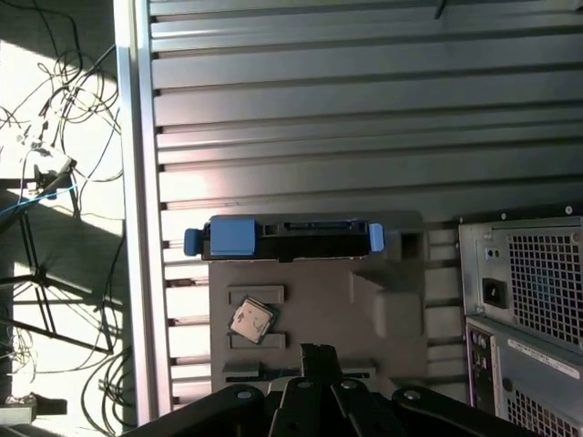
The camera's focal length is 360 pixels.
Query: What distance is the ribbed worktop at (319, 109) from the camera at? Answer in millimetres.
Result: 377 millimeters.
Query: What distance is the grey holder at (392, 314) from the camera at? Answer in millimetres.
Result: 226 millimeters.
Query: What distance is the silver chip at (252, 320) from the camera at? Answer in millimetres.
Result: 349 millimeters.
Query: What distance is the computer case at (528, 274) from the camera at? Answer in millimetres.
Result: 283 millimeters.
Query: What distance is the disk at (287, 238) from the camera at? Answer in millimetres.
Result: 216 millimeters.
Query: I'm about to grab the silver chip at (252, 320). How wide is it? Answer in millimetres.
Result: 38 millimeters.
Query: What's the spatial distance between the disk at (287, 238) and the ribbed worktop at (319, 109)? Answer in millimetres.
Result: 208 millimeters.
